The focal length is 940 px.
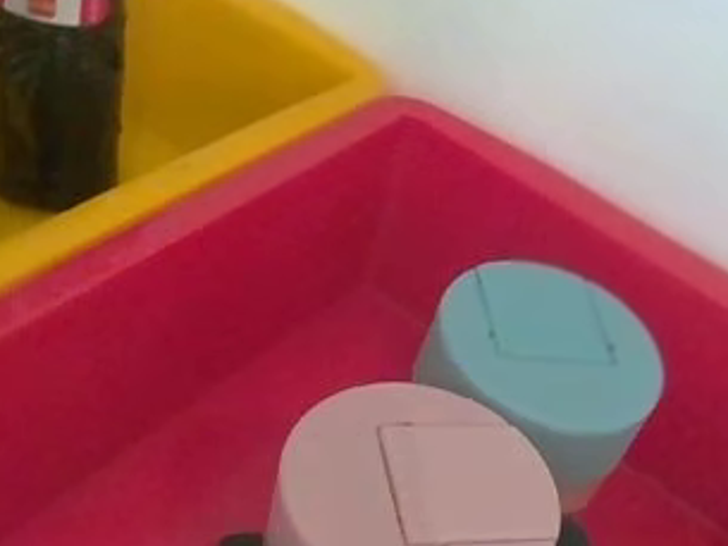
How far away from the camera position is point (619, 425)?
179mm

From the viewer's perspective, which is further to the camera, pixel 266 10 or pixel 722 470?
pixel 266 10

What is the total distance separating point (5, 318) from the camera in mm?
184

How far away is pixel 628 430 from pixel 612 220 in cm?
8.7

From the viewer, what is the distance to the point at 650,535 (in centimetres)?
25.5

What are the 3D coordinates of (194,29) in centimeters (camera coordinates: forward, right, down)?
(31.2, -5.5, -7.8)

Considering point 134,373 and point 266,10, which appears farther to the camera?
point 266,10

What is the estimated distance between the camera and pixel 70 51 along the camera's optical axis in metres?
0.274

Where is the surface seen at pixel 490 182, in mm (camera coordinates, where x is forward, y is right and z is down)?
(262, 35, -25)

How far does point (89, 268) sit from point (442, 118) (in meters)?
0.117

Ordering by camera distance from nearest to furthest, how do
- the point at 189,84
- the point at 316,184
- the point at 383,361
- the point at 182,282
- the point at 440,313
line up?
1. the point at 440,313
2. the point at 182,282
3. the point at 316,184
4. the point at 383,361
5. the point at 189,84

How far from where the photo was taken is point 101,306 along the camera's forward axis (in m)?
0.202

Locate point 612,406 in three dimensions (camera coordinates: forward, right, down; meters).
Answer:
(0.182, 0.048, 0.026)

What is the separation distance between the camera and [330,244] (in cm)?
27.4

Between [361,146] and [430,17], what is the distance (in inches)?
2.10

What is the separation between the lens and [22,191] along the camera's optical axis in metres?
0.301

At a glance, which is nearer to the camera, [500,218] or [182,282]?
[182,282]

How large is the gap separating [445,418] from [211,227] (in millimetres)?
92

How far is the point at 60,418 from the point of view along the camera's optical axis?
8.32 inches

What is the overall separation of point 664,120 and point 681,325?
0.185 feet

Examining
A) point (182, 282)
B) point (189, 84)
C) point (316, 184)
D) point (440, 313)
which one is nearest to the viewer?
point (440, 313)

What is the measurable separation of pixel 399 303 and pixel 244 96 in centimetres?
8.4

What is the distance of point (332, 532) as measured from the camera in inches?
5.37
